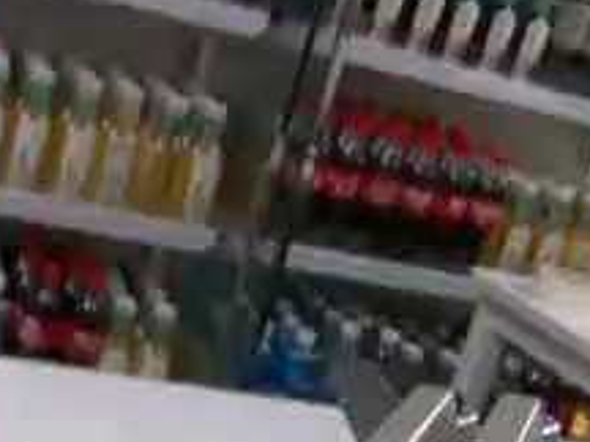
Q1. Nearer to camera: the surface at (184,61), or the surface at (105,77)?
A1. the surface at (105,77)

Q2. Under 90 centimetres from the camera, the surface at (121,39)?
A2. no

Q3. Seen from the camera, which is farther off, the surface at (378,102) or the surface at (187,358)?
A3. the surface at (378,102)

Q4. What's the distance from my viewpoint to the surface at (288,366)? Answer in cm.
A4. 159 centimetres

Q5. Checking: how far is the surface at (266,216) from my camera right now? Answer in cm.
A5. 139 centimetres

